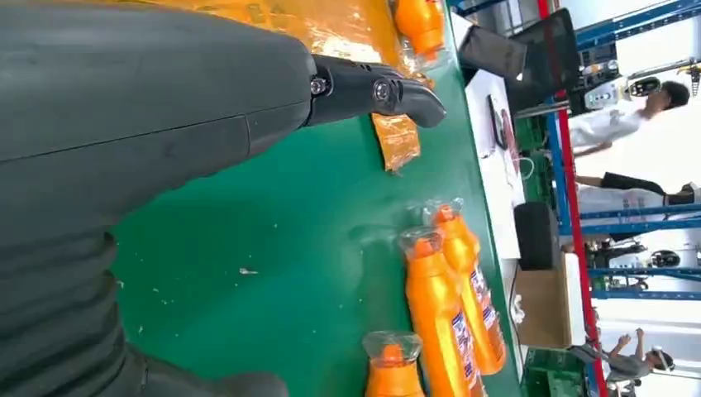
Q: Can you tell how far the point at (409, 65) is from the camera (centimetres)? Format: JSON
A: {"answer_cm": 58.8}
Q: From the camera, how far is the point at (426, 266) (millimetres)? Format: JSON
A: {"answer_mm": 464}
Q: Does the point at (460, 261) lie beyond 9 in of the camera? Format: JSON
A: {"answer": true}
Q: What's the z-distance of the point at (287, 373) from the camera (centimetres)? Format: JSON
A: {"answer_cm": 31.3}
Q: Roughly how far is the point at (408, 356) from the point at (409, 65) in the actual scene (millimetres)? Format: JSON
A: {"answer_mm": 445}
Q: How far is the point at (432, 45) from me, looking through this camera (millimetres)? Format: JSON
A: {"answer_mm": 566}
